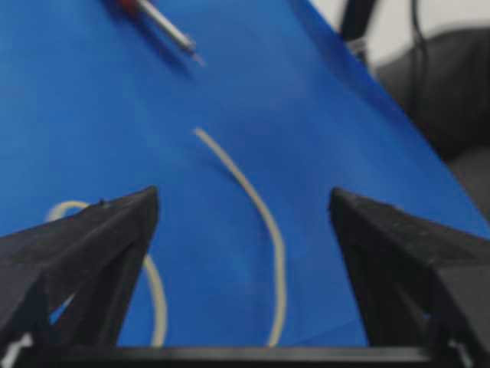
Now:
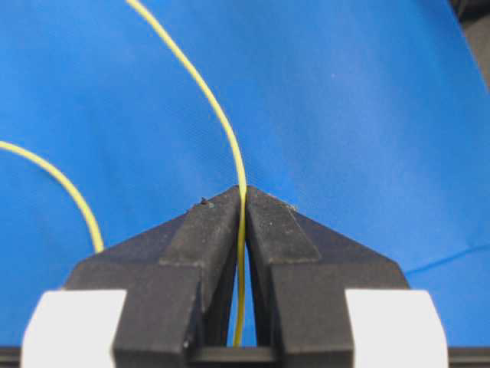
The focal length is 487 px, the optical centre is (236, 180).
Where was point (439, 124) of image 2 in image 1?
[402, 184]
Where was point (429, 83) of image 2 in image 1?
[389, 158]
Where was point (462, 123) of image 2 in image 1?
[420, 182]
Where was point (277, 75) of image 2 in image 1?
[275, 159]
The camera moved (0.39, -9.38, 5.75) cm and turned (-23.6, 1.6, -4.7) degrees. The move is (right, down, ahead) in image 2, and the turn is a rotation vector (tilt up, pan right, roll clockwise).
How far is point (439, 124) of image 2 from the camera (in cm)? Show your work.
Same point in image 1: (402, 184)
Lens distortion: small
Corrected for the turn = (402, 184) rotated by (23.6, -1.6, 4.7) degrees = (407, -12)
Disparity in y = -12 − 124 = -136 px
Pixels from centre = -12 − 180 = -192 px
Depth = (focal length × move down − pixels from centre × move ahead) / disparity = (487 × (-9.38) − (-192) × 5.75) / (-136) = (-4568.06 − (-1104)) / (-136) = -3464.06 / (-136) = 25.5 cm
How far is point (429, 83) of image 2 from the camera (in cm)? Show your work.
Same point in image 1: (389, 158)
Lens distortion: small
Corrected for the turn = (389, 158) rotated by (23.6, -1.6, 4.7) degrees = (400, -44)
Disparity in y = -44 − 83 = -127 px
Pixels from centre = -44 − 180 = -224 px
Depth = (focal length × move down − pixels from centre × move ahead) / disparity = (487 × (-9.38) − (-224) × 5.75) / (-127) = (-4568.06 − (-1288)) / (-127) = -3280.06 / (-127) = 25.8 cm
